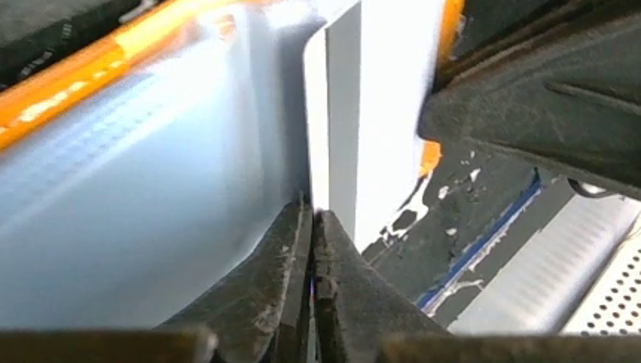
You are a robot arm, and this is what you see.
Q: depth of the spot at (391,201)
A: Somewhere near 0.193 meters.
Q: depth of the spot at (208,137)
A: Somewhere near 0.117 meters.
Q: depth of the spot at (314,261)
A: Somewhere near 0.111 meters.
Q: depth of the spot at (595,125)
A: Somewhere near 0.171 meters.
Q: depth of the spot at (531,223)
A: Somewhere near 0.393 meters.
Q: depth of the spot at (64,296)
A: Somewhere near 0.109 meters.
